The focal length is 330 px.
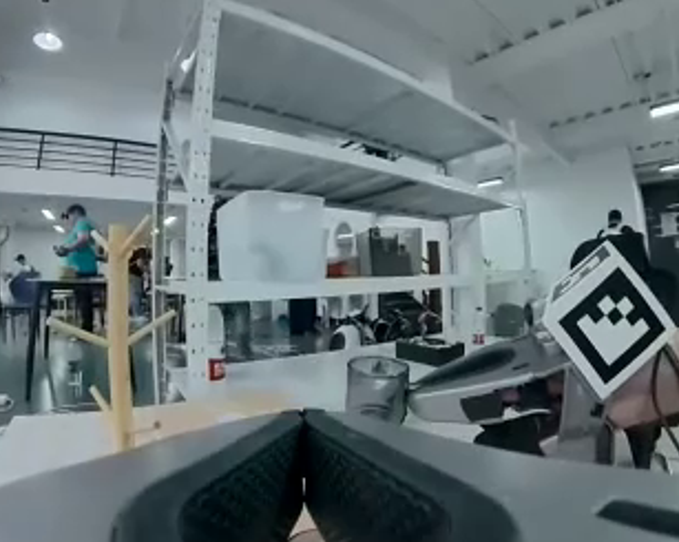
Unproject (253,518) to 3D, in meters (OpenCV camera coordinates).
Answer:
(-0.020, 0.064, 0.074)

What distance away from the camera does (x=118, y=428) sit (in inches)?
11.16

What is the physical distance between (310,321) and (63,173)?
4.876m

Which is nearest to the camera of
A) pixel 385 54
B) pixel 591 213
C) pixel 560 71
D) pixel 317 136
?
pixel 317 136

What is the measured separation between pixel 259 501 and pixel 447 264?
2453mm

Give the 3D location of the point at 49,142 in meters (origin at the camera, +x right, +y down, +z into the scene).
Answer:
(-4.860, -2.137, 4.153)

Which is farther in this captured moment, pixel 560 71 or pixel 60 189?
pixel 60 189

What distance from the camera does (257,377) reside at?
1.188 meters

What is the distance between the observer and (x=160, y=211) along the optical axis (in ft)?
3.856

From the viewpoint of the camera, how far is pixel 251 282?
2.680ft

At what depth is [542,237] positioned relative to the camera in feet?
15.026

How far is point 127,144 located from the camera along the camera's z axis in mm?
5041

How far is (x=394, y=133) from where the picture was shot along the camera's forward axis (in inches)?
72.04

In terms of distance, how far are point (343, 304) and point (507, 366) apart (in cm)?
396.0

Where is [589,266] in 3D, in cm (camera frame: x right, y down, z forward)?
(17.6, -0.1, 21.1)

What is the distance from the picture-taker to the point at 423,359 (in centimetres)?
144.4

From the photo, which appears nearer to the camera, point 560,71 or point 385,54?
point 385,54

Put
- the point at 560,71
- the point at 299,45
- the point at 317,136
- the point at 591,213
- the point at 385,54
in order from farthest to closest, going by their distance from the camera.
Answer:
the point at 591,213 > the point at 560,71 > the point at 385,54 > the point at 317,136 > the point at 299,45

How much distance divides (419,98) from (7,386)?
293.2 centimetres

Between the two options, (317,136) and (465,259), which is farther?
(465,259)

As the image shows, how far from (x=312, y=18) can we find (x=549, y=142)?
3.629 metres

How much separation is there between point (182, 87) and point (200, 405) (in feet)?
4.061

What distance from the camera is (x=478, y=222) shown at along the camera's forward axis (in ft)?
7.629
